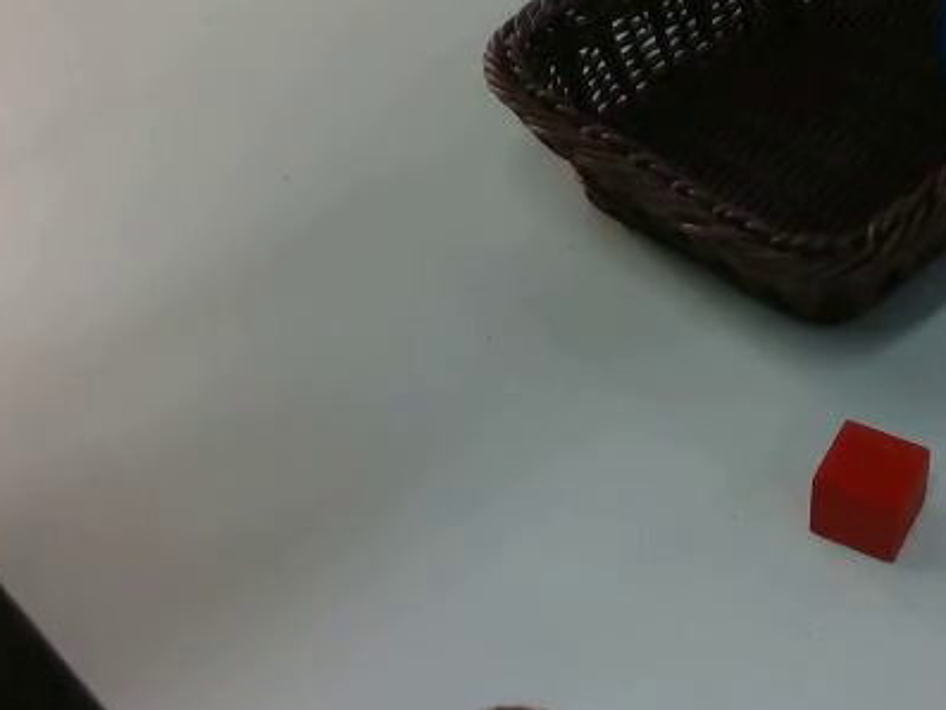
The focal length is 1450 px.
<question>From this vantage point, how far off is the red block (cm)?</question>
<answer>45.4</answer>
<question>From this vantage point, how far off is the basket (cm)?</question>
<answer>61.3</answer>
<question>Exceeds 5.2 cm in width: the red block?</question>
<answer>No</answer>
